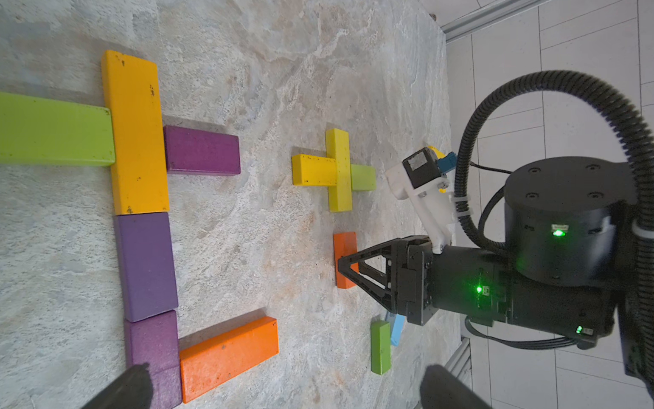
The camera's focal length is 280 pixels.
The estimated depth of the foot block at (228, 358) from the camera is 200 mm.
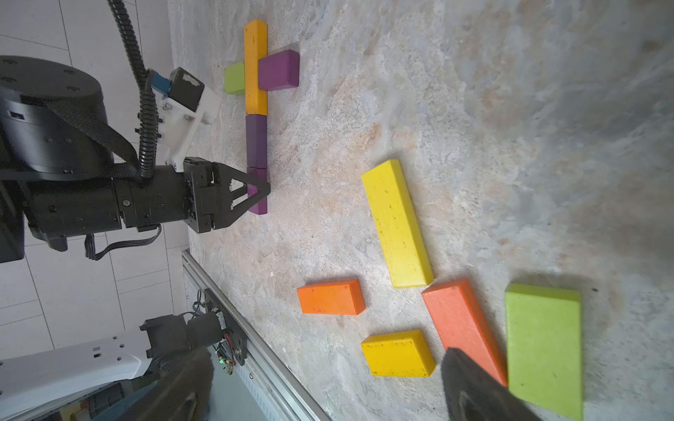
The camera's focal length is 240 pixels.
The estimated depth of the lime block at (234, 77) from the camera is 321 mm.
